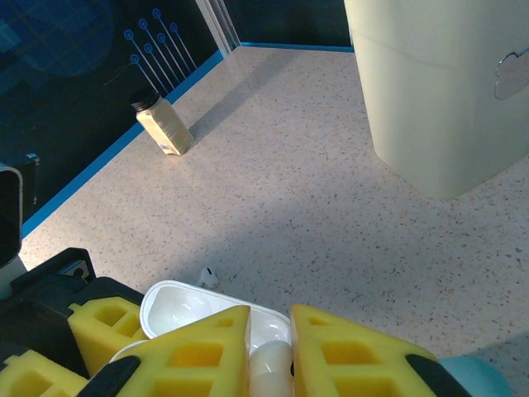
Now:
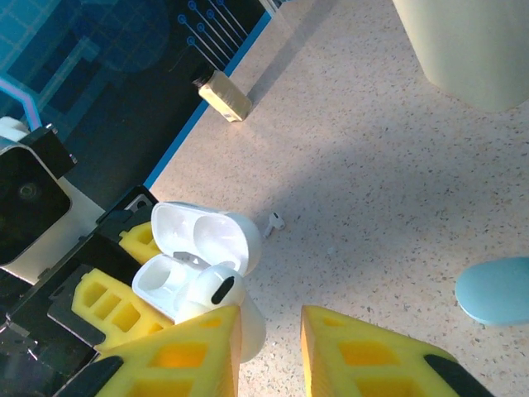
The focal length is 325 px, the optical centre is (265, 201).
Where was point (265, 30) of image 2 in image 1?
[216, 68]
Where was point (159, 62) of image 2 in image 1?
[93, 73]
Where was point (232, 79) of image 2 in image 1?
[176, 110]
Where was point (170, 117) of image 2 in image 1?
[95, 135]
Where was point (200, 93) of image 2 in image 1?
[138, 117]
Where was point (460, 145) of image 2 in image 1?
[406, 226]
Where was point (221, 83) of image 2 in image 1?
[164, 113]
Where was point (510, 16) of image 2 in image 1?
[469, 120]
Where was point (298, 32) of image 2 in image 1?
[251, 79]
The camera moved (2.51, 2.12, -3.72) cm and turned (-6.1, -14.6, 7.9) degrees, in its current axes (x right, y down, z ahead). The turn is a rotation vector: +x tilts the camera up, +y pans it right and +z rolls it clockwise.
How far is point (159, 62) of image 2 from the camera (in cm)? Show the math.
In image 1: (93, 73)
Lens distortion: small
With the camera's turn undone = (93, 73) rotated by (6.1, 14.6, -7.9) degrees = (167, 65)
Parallax in x = 167 - 159 = 8 px, too small to triangulate
Depth: about 66.9 cm
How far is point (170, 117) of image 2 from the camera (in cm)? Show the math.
In image 1: (95, 135)
Lens distortion: small
With the camera's turn undone = (95, 135) rotated by (6.1, 14.6, -7.9) degrees = (178, 123)
Parallax in x = 178 - 170 = 8 px, too small to triangulate
Depth: about 72.1 cm
